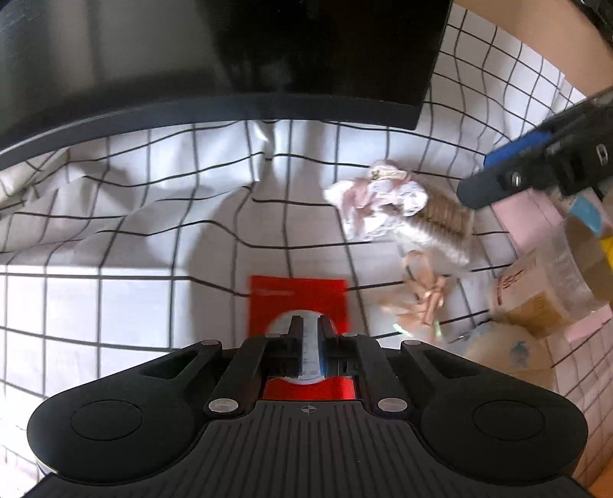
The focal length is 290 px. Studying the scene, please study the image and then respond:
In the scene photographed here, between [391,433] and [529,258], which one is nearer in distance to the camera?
[391,433]

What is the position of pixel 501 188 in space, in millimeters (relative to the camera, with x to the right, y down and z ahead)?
(99, -34, 119)

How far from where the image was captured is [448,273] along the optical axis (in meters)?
0.21

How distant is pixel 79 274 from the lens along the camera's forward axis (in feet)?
0.41

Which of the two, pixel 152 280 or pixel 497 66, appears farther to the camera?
pixel 497 66

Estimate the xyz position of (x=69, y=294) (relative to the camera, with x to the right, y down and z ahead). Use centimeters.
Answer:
(-13.6, 2.3, 11.9)

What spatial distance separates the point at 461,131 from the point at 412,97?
0.13m

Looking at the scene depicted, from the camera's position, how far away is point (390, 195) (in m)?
0.19

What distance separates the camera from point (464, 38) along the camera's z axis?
0.22m

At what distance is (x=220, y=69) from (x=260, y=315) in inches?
5.94

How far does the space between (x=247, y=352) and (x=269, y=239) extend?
123 millimetres

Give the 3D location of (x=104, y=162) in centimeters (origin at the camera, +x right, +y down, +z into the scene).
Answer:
(-18.4, -8.3, 20.1)

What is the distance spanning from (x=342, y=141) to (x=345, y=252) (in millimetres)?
95

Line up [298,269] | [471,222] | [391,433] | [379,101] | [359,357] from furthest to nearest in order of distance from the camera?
[471,222]
[298,269]
[379,101]
[359,357]
[391,433]

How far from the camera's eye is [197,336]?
132mm

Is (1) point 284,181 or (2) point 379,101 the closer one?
(2) point 379,101

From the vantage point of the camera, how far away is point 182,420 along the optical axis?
5.0 cm

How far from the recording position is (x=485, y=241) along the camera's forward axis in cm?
24.8

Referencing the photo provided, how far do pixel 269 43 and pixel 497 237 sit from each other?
27.3 cm

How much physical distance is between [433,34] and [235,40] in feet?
0.39

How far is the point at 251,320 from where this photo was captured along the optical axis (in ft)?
0.56

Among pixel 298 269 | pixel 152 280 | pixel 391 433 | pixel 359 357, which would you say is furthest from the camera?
pixel 298 269

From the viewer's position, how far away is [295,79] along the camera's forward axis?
0.14 m
